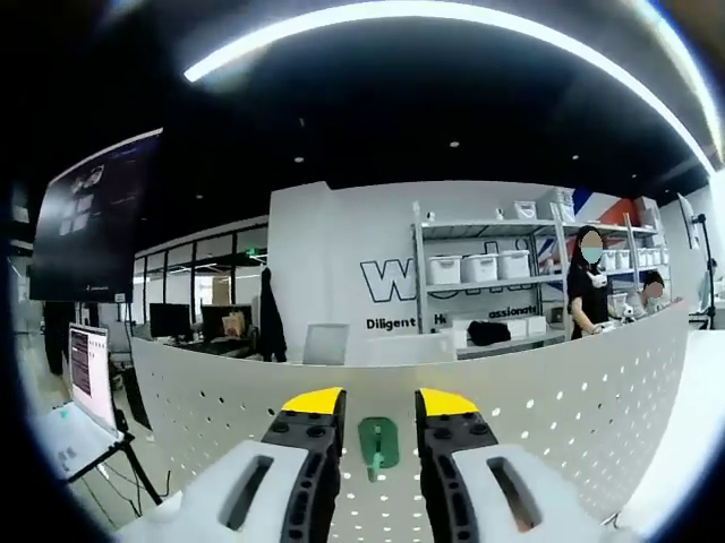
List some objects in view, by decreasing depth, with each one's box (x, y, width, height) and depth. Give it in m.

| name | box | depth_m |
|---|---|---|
| black computer monitor | [202, 304, 51, 38] | 2.621 |
| black hanging coat | [258, 268, 29, 94] | 2.326 |
| grey metal shelving unit | [411, 202, 247, 155] | 2.247 |
| white storage bin | [506, 201, 31, 20] | 2.118 |
| white storage bin | [461, 253, 37, 30] | 2.049 |
| white storage bin | [498, 250, 33, 29] | 1.997 |
| white storage bin | [427, 256, 34, 29] | 1.984 |
| white storage bin | [526, 316, 21, 21] | 1.851 |
| black bag | [468, 321, 43, 25] | 1.850 |
| white storage bin | [504, 319, 24, 22] | 1.844 |

